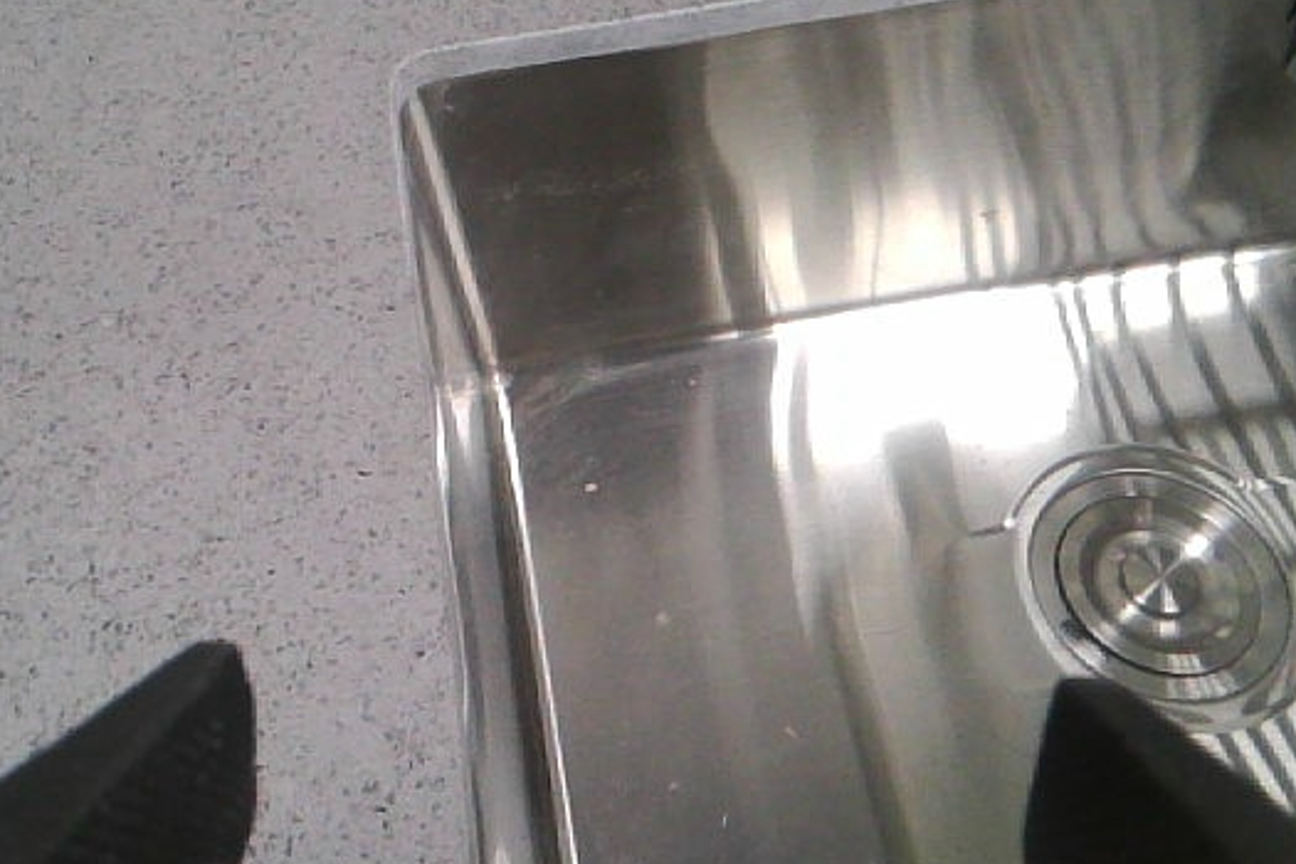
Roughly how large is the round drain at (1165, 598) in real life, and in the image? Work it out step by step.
Physical size ≈ 11.5 cm
Edge pixels: (1083, 458), (1223, 696)
Size in the image = √((1223 - 1083)² + (696 - 458)²) = 276 px
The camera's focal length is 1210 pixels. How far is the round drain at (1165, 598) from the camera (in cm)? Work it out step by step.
Depth = focal length · physical size / size in the image = 1210 · 11.5 / 276 = 50.4 cm
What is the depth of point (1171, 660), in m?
0.506
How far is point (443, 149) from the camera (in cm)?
47.2
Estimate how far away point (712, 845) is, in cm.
46.9
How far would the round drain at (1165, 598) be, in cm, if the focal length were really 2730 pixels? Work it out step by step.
Depth = focal length · physical size / size in the image = 2730 · 11.5 / 276 = 113.8 cm
